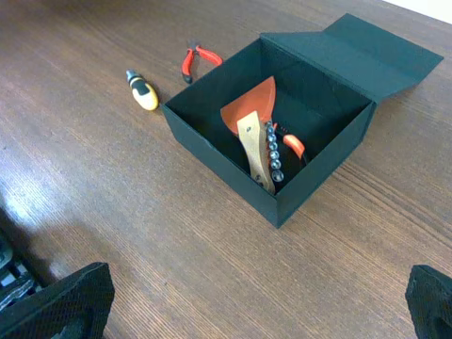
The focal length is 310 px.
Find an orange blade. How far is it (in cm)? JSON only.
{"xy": [256, 100], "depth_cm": 43.5}
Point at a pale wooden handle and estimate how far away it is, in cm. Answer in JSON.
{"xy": [252, 133], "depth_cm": 40.7}
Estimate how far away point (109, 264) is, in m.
0.36
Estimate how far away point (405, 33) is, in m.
0.56
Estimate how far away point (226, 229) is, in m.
0.38
